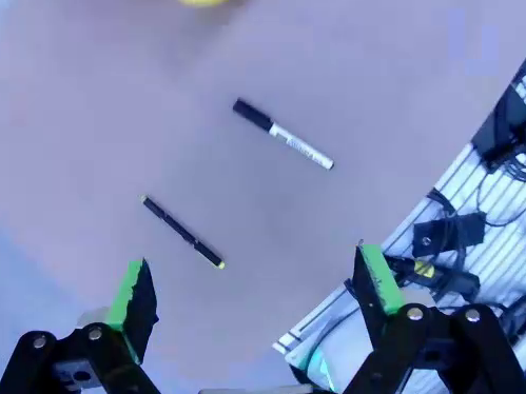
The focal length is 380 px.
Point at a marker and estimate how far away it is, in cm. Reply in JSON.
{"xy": [257, 117], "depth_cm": 43.6}
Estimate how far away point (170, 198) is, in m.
0.467
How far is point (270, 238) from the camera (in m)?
0.466
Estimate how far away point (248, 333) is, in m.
0.490
